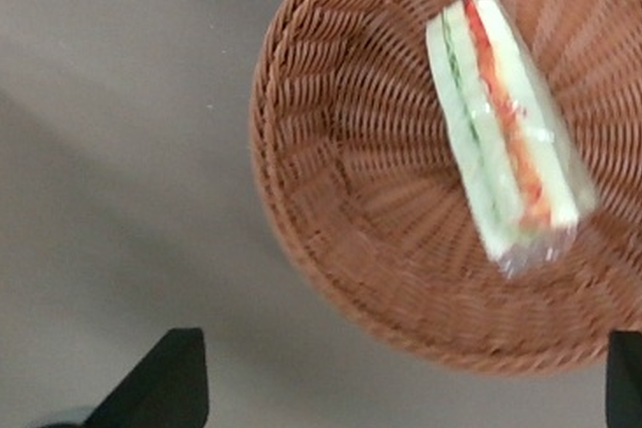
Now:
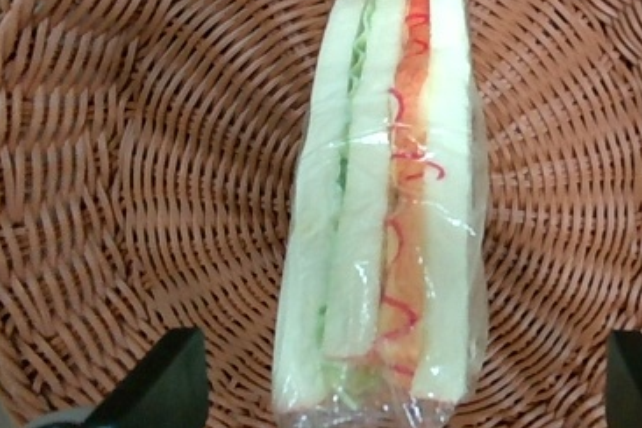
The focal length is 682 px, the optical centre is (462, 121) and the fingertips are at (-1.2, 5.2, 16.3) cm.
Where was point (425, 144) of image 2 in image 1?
[510, 99]
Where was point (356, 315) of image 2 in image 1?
[510, 201]
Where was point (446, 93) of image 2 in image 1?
[509, 66]
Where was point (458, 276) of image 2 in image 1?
[553, 163]
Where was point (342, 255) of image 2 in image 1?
[492, 175]
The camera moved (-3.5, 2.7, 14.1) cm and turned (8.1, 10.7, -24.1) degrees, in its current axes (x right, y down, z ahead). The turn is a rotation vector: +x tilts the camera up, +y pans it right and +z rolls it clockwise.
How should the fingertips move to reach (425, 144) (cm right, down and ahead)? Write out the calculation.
Same point in image 1: (510, 99)
Lens distortion: small
Corrected for the turn = (510, 99) rotated by (-8.1, -10.7, 24.1) degrees = (370, 188)
Parallax in x = 370 - 425 = -55 px
Pixels from centre = 370 - 462 = -92 px
Depth = (focal length · move right - pixels from centre · move ahead) / parallax = (682 · (-3.5) - (-92) · 14.1) / (-55) = (-2387 - (-1297.2)) / (-55) = -1089.8 / (-55) = 19.8 cm
Right of the camera = (x - centre x) · depth / focal length = (425 - 462) · 19.8 / 682 = -1.1 cm
Down from the camera = (y - centre y) · depth / focal length = (144 - 121) · 19.8 / 682 = 0.7 cm
Offset = (right, down, depth) - fingertips = (-1.1, 0.7, 19.8) - (-1.2, 5.2, 16.3) = (0.1, -4.5, 3.5) cm
Would closing now pinch that exact spot? no
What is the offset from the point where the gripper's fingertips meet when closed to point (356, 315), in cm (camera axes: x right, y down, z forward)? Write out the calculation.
Same point in image 1: (510, 201)
Lens distortion: small
Corrected for the turn = (510, 201) rotated by (-8.1, -10.7, 24.1) degrees = (326, 286)
Parallax in x = 326 - 356 = -30 px
Pixels from centre = 326 - 462 = -136 px
Depth = (focal length · move right - pixels from centre · move ahead) / parallax = (682 · (-3.5) - (-136) · 14.1) / (-30) = (-2387 - (-1917.6)) / (-30) = -469.4 / (-30) = 15.6 cm
Right of the camera = (x - centre x) · depth / focal length = (356 - 462) · 15.6 / 682 = -2.4 cm
Down from the camera = (y - centre y) · depth / focal length = (315 - 121) · 15.6 / 682 = 4.4 cm
Offset = (right, down, depth) - fingertips = (-2.4, 4.4, 15.6) - (-1.2, 5.2, 16.3) = (-1.2, -0.8, -0.7) cm
Would closing now pinch that exact spot? yes
